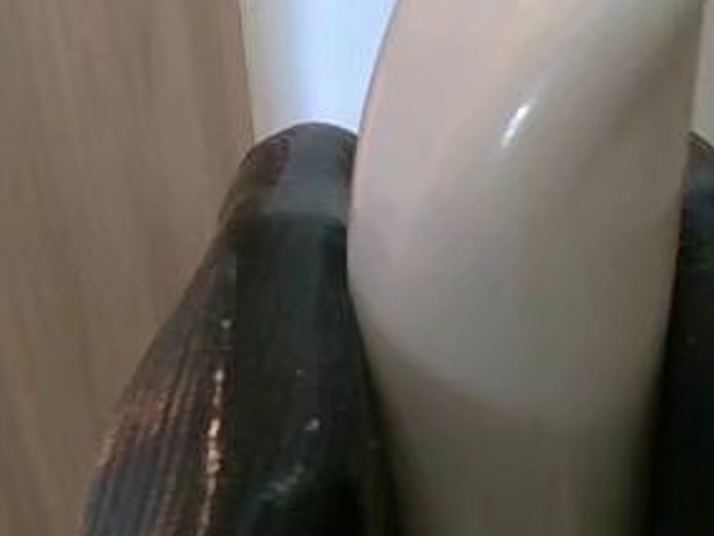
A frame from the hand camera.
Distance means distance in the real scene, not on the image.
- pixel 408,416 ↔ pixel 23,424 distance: 89.7 cm
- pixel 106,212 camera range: 90.0 cm
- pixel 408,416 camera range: 6.3 cm
